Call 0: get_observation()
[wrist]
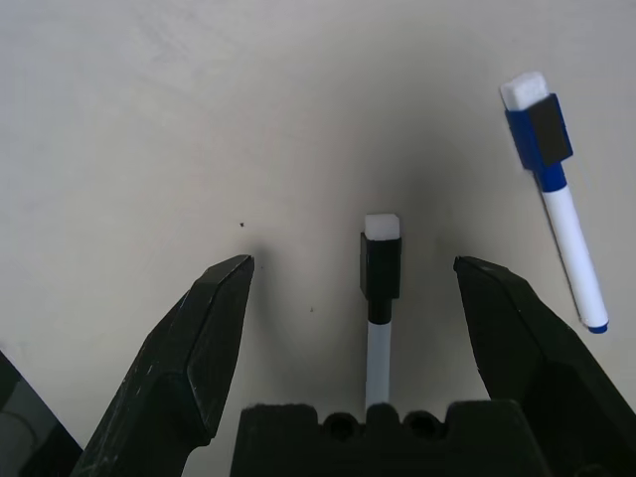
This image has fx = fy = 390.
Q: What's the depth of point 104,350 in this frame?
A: 0.140 metres.
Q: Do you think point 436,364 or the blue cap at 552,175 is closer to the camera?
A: The blue cap at 552,175.
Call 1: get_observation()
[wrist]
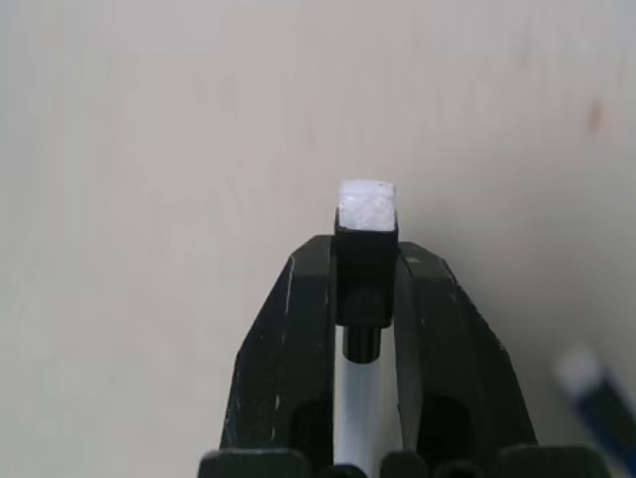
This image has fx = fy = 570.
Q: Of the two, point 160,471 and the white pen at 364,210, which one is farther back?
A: Point 160,471.
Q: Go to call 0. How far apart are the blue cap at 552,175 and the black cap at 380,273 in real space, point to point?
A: 0.068 metres.
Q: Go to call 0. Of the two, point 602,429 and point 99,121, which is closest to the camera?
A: Point 602,429.
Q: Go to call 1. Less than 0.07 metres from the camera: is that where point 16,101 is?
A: No.
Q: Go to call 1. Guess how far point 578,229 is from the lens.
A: 0.179 metres.
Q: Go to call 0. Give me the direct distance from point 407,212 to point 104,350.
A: 0.120 metres.
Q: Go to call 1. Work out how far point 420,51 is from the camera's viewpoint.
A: 0.183 metres.
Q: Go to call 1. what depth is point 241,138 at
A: 0.182 metres.
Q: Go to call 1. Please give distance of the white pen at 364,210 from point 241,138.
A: 0.076 metres.
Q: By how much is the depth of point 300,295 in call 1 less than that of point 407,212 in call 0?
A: 0.036 metres.
